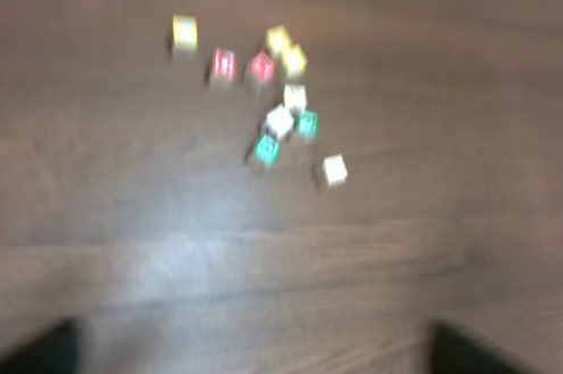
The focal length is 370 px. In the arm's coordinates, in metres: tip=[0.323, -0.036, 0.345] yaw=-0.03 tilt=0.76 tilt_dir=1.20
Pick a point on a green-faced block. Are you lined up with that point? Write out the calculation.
Green-faced block: at (266, 147)
Spot straight below the gripper: (150, 306)
Gap right in the image: about 0.127 m
Gap up in the image: about 0.198 m
Image right, in the arm's axes = (cos(yaw), sin(yaw)) = (cos(-0.03), sin(-0.03)) = (1.000, -0.030)
Image up, in the arm's axes = (-sin(yaw), cos(yaw)) = (0.030, 1.000)
Move = gap right * image right + gap up * image up = 0.127 * (1.000, -0.030) + 0.198 * (0.030, 1.000) = (0.133, 0.194) m
New position = tip + move = (0.323, -0.036) + (0.133, 0.194) = (0.456, 0.158) m
Distance to move = sqrt(0.133^2 + 0.194^2) = 0.235 m
Lined up (within 0.02 m)? 0.235 >= 0.02, so no
